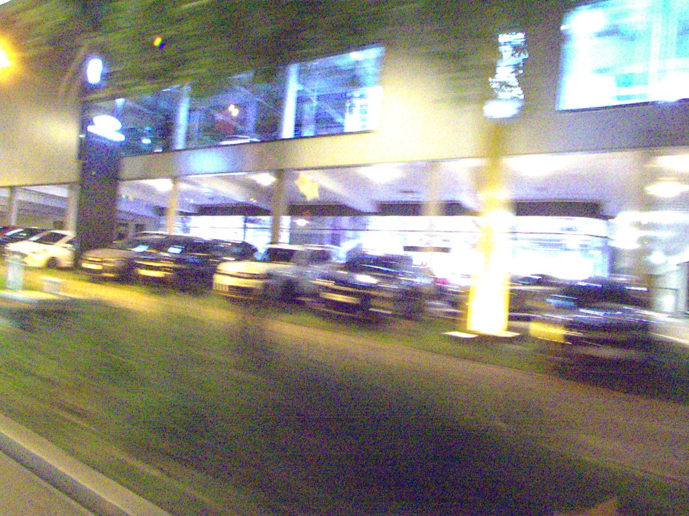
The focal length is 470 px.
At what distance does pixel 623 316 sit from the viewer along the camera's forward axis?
7278mm

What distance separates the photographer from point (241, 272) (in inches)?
445

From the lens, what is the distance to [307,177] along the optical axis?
1861cm

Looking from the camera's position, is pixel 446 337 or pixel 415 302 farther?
pixel 415 302

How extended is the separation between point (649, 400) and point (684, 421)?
931mm

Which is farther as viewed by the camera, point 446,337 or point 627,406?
point 446,337

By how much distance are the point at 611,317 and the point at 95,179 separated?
57.5 feet

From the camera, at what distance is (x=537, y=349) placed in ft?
31.9

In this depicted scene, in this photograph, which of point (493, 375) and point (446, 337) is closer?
point (493, 375)

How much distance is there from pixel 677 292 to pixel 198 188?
38.3 metres

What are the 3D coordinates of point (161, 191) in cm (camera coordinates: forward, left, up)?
(2767, 1057, 370)

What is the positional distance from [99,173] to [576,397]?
17.8 meters

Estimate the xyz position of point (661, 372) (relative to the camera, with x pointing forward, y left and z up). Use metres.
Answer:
(6.52, -4.51, -1.57)

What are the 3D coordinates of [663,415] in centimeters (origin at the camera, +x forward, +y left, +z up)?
(567, -396, -188)

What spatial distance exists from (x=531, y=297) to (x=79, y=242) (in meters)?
15.7

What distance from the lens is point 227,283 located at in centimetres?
1137

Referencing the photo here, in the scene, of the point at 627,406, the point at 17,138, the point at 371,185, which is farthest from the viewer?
the point at 17,138

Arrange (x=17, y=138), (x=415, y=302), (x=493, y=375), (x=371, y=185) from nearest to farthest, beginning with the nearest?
(x=493, y=375)
(x=415, y=302)
(x=371, y=185)
(x=17, y=138)

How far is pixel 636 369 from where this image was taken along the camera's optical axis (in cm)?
678

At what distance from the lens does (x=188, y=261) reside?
1267 cm

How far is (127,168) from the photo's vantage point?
71.6 feet

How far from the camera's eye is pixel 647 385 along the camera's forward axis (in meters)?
7.16

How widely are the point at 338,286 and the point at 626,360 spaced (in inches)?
213
